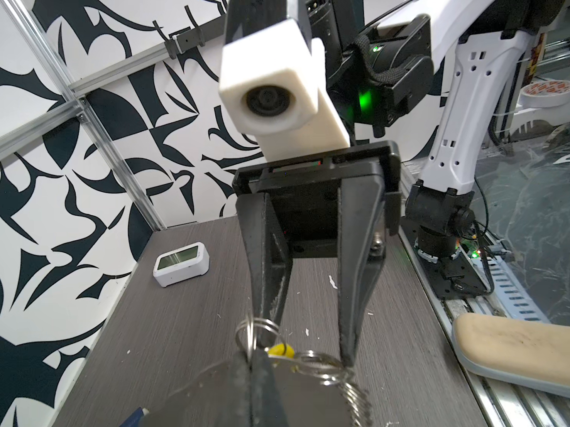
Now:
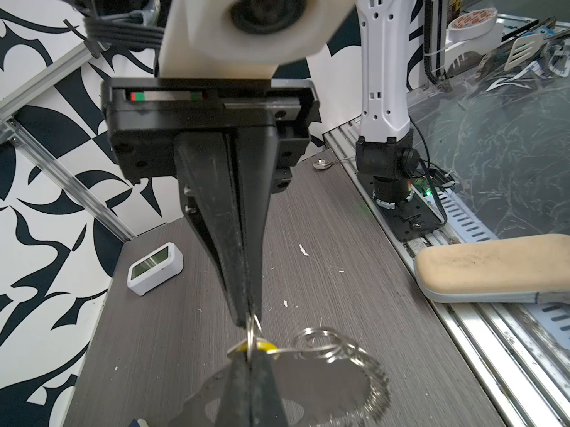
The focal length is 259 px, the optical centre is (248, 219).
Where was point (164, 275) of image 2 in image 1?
[190, 273]
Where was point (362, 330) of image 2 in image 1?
[385, 380]
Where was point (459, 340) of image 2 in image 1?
[492, 420]
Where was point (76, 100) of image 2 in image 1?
[143, 92]
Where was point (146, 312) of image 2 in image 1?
[165, 304]
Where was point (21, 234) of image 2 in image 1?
[69, 203]
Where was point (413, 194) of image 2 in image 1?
[459, 253]
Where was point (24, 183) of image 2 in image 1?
[81, 157]
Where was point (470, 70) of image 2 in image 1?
[537, 138]
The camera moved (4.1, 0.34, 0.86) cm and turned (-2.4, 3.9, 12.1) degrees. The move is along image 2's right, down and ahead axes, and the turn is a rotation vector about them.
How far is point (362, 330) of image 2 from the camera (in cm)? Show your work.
Match in image 1: (385, 380)
Lens distortion: small, but non-square pixels can throw off triangulation
Estimated depth ≈ 39.1 cm
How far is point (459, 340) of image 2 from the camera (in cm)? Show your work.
Match in image 1: (492, 420)
Lens distortion: small, but non-square pixels can throw off triangulation
Estimated depth ≈ 33.5 cm
